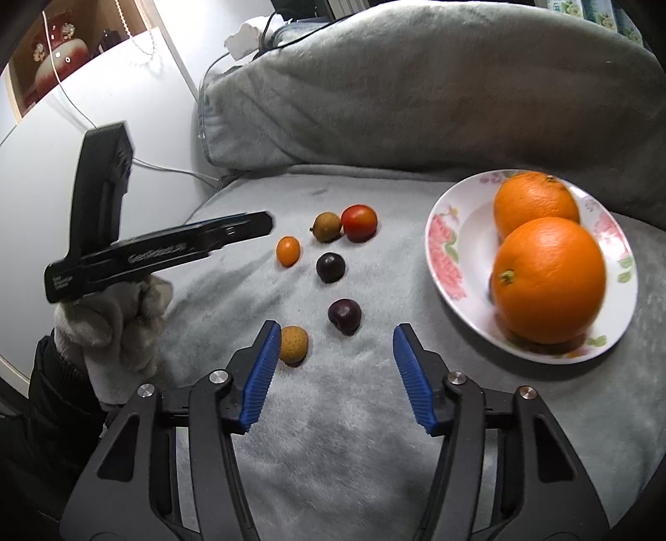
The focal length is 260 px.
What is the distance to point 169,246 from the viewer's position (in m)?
0.12

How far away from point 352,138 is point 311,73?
0.308ft

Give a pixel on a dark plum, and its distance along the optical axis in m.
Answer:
(344, 316), 0.171 m

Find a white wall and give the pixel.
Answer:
(83, 125)

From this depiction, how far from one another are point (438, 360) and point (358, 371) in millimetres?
80

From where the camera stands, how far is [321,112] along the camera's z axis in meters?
0.27

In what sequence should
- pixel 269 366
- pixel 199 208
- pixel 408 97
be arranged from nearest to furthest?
1. pixel 269 366
2. pixel 408 97
3. pixel 199 208

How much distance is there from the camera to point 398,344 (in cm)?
11.1

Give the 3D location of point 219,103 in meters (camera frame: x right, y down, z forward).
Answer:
(-0.194, -0.268, 0.341)

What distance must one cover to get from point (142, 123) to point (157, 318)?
0.37m

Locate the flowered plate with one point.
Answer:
(441,250)

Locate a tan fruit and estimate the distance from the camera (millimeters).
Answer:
(294, 343), 167 millimeters

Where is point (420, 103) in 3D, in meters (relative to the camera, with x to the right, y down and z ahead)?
(0.081, -0.149, 0.198)

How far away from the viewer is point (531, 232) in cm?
9.2

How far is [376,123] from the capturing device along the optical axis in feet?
0.80

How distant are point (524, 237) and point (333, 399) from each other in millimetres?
141

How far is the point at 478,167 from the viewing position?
22.4 cm

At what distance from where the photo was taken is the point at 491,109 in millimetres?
164

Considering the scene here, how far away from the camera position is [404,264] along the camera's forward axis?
201 mm

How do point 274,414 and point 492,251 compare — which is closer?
point 274,414

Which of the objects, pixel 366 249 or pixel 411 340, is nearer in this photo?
pixel 411 340
